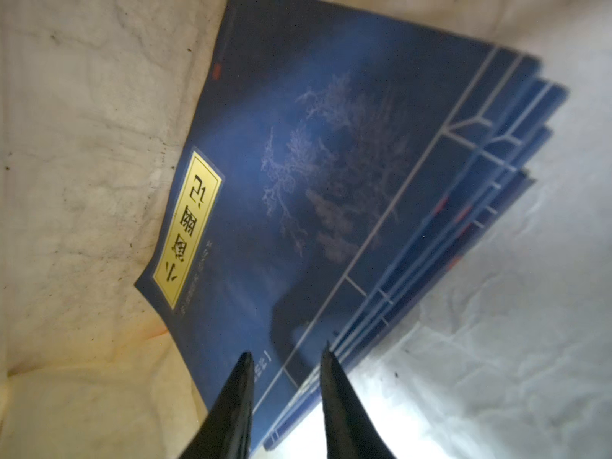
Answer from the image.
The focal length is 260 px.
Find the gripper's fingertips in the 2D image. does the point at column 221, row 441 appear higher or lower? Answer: The point at column 221, row 441 is lower in the 2D image.
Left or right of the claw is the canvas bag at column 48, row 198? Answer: Left, that's it.
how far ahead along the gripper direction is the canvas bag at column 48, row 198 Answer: Roughly 6 centimetres.
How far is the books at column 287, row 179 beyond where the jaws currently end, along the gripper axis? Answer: Still 4 centimetres.
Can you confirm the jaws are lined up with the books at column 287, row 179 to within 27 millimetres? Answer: no
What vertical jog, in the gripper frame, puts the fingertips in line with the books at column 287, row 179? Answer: It's 6 centimetres up in the gripper's frame.
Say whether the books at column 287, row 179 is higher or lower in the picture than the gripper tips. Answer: The books at column 287, row 179 is higher in the picture.
